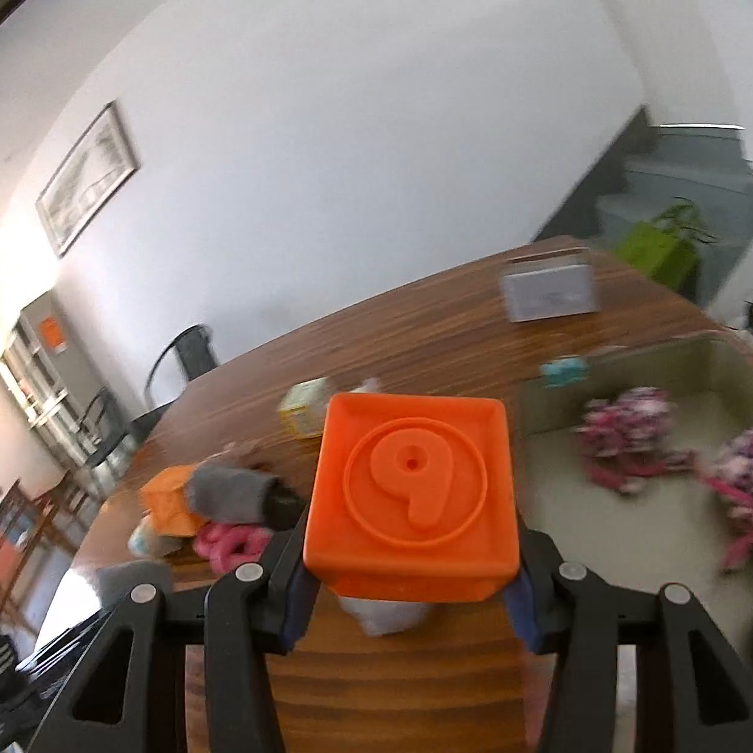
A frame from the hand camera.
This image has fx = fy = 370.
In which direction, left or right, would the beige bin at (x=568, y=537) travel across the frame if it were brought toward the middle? left
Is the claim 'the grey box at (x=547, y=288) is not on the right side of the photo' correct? no
